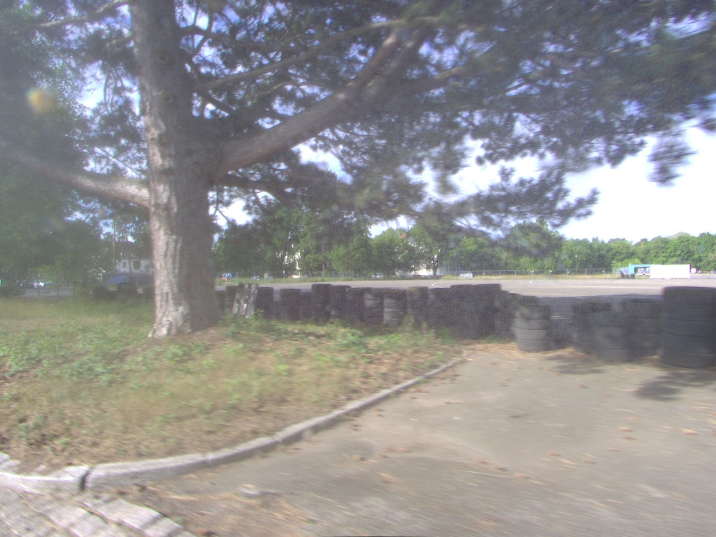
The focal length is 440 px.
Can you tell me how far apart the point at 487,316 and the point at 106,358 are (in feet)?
23.7

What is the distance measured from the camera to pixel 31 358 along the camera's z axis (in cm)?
670

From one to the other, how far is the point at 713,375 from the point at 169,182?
8436 millimetres

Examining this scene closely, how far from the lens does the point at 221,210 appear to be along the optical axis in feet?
43.4

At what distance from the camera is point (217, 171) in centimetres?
757

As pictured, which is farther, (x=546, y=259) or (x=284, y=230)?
(x=284, y=230)

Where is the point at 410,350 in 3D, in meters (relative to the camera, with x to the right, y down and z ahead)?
(0.83, 1.25, 6.95)

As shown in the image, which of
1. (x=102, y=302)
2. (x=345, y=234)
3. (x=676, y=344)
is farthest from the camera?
(x=102, y=302)

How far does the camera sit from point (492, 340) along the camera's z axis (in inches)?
351

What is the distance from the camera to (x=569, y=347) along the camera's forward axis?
8056 millimetres

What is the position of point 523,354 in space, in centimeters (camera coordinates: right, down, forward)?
(297, 148, 773)

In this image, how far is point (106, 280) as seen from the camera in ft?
62.6

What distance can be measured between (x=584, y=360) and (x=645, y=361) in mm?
918

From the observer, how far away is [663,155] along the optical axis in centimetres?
387

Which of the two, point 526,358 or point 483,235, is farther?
point 483,235

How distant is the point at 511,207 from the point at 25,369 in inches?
360

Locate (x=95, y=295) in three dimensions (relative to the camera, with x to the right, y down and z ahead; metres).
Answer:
(-10.56, 1.05, 18.03)

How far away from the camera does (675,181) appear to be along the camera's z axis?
379cm

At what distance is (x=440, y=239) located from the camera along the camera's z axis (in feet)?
34.5

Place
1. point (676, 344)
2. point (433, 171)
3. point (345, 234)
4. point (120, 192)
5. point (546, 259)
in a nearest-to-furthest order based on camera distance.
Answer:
1. point (433, 171)
2. point (676, 344)
3. point (120, 192)
4. point (546, 259)
5. point (345, 234)

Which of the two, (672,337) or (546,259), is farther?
(546,259)

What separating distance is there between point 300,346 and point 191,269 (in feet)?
7.12

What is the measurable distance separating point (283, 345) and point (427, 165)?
3.28m
